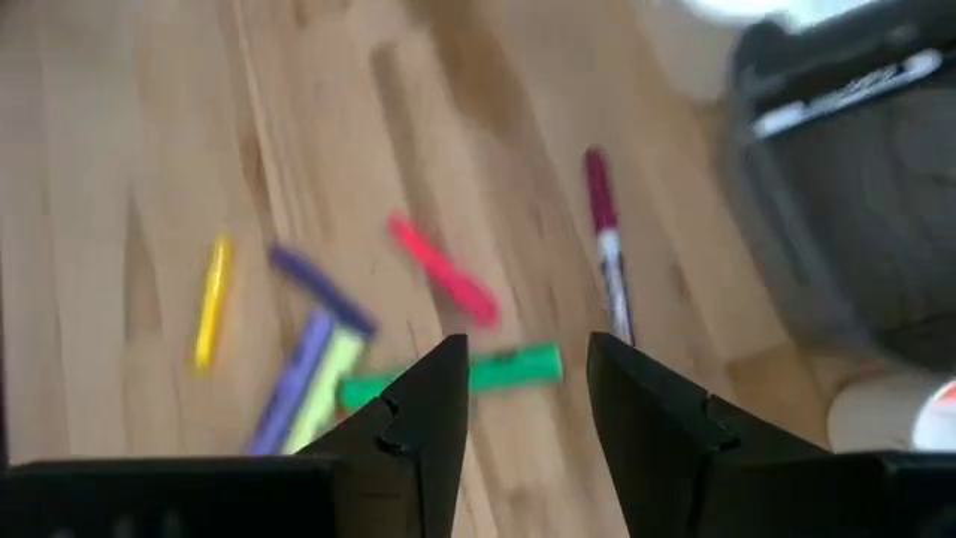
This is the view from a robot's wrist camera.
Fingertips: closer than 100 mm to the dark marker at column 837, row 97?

no

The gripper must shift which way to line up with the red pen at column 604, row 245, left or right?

right

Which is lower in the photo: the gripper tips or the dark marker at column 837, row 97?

the gripper tips

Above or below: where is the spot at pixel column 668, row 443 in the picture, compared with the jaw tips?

below

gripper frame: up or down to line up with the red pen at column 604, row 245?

down

